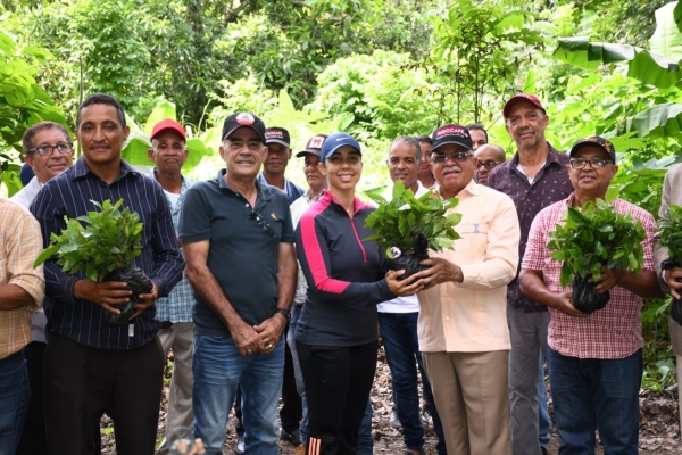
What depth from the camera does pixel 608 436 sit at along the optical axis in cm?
470

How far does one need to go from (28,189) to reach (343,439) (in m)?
2.89

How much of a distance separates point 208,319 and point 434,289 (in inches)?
59.8

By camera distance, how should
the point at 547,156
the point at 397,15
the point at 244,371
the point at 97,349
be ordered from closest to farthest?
the point at 97,349 < the point at 244,371 < the point at 547,156 < the point at 397,15

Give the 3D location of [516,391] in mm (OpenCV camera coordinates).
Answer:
(1326, 1240, 5586)

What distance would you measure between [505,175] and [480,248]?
129 centimetres

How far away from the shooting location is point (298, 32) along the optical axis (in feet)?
55.9

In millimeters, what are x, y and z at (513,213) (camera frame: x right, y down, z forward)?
(1160, -96, 4984)

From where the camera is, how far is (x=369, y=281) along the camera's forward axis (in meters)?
4.98

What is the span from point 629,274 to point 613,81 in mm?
5975

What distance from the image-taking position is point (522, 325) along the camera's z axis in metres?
5.63

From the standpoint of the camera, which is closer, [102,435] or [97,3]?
[102,435]

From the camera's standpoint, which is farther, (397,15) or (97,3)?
(397,15)

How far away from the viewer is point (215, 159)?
1238 cm

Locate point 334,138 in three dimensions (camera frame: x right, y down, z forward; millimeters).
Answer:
(-43, -615, 5102)

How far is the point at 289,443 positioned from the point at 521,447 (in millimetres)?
2277

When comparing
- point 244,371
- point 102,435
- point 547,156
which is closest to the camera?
point 244,371

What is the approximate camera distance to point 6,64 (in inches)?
262

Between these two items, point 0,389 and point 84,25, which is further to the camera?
point 84,25

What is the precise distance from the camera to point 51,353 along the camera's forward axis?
169 inches

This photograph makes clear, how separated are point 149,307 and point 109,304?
33 cm

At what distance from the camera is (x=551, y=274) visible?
16.3ft

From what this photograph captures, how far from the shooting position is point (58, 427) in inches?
166
